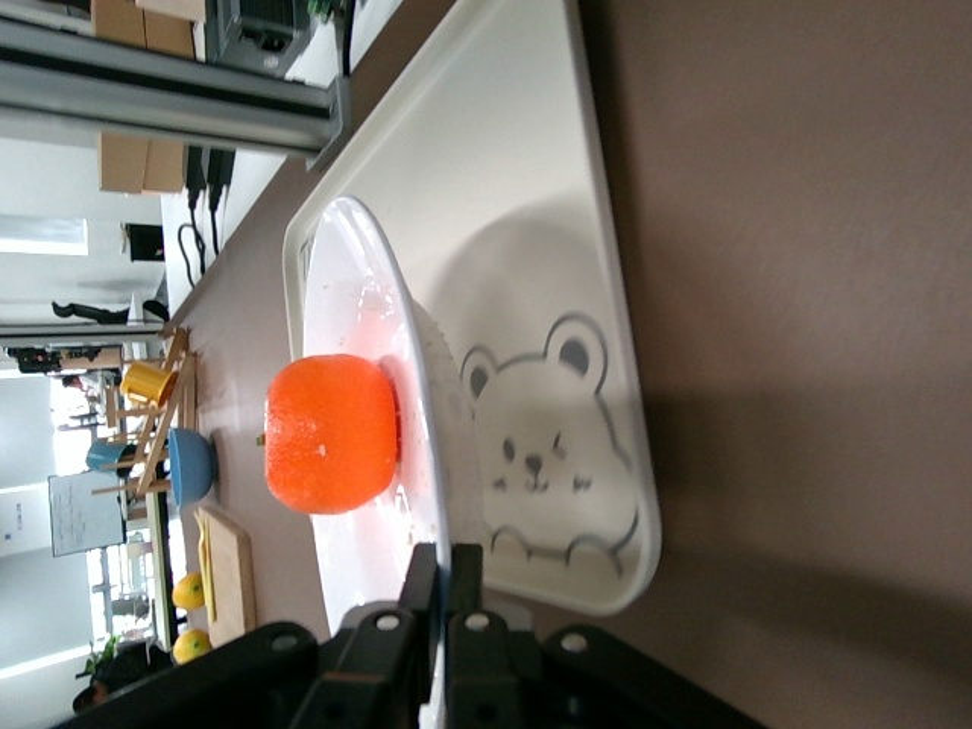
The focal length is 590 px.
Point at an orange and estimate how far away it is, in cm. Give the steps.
Location: (331, 421)
Edges: (331, 356), (331, 512)
Apparent span = 512 − 356 = 156 px
Physical span ≈ 6.3 cm
Depth = focal length × physical span / apparent span = 590 × 6.3 / 156 = 23.8 cm
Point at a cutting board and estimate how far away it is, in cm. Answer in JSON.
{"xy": [228, 538], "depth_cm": 82.2}
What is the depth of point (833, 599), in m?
0.159
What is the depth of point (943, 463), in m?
0.137
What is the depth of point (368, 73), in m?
0.385
